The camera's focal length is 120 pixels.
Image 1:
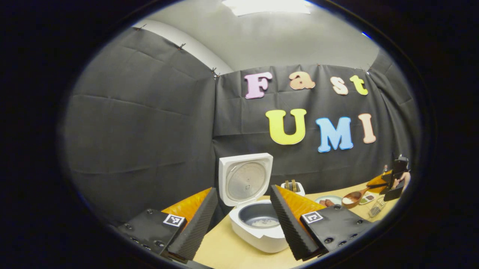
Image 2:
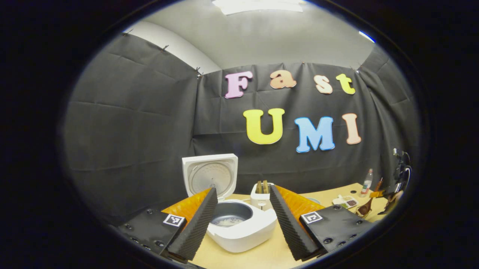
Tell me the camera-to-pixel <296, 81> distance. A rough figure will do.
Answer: 614 millimetres
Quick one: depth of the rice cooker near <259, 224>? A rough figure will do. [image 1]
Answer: 392 millimetres
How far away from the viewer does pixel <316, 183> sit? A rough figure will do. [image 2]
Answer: 545 millimetres
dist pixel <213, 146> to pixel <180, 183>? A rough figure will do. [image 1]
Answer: 540 millimetres
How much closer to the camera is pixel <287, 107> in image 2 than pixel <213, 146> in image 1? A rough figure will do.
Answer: 545 millimetres
